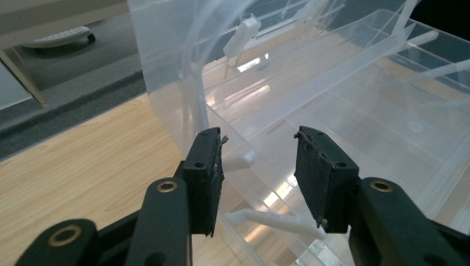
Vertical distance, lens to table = 31.3cm
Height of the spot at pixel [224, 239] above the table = 0.0cm
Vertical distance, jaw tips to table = 22.3cm
